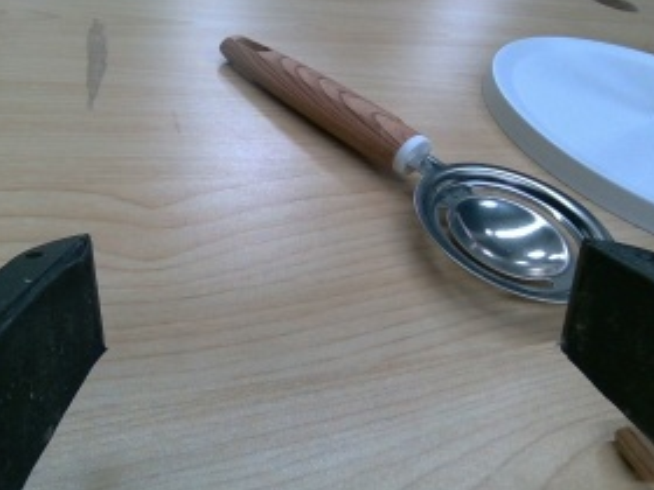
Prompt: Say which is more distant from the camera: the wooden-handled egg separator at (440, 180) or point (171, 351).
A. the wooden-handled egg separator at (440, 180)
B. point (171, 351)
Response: A

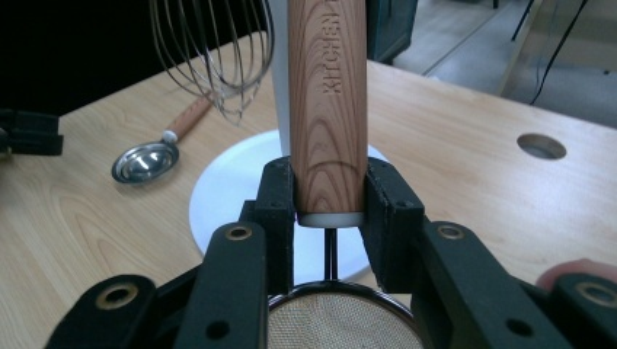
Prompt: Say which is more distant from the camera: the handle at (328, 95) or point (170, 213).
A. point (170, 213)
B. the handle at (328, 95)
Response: A

